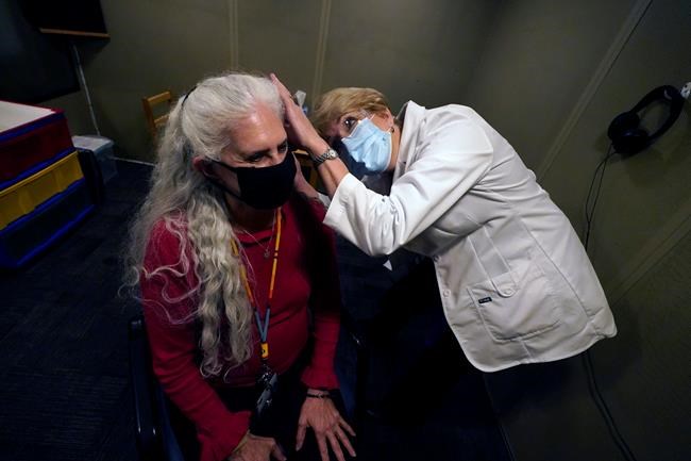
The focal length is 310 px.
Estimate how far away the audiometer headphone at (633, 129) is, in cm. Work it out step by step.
Edges: (611, 147), (683, 95)
Real size parallel to the image plane ≈ 26.7 cm
Apparent size = √((683 - 611)² + (147 - 95)²) = 89 px
Distance = focal length × real size / apparent size = 310 × 26.7 / 89 = 93.0 cm
